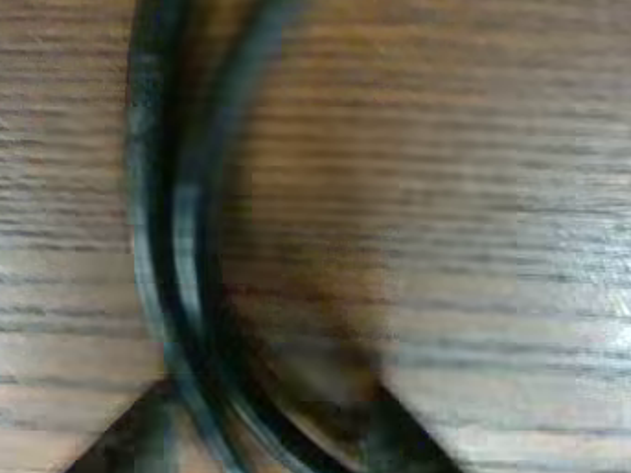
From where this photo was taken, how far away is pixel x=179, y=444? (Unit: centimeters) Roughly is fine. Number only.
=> 10
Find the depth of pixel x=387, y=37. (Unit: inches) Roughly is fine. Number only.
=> 3
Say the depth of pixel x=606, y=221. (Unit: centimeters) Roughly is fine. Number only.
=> 9
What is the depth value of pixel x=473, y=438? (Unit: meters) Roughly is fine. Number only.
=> 0.10
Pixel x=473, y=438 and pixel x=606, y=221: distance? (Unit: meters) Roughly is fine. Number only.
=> 0.04
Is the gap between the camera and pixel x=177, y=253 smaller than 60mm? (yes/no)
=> no
